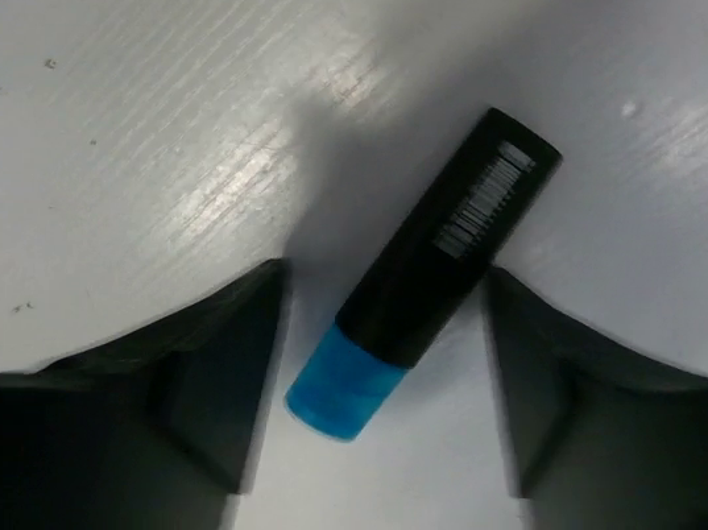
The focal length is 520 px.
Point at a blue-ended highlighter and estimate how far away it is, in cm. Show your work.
Pixel: (460, 223)
Endpoints: (312, 426), (530, 130)
Size in pixels = √((530 − 312)² + (426 − 130)²) = 368 px
True size ≈ 10.3 cm
Depth = focal length × true size ÷ size in pixels = 520 × 10.3 ÷ 368 = 14.6 cm
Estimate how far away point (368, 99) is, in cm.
13.9
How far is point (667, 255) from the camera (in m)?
0.149
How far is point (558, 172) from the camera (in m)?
0.143
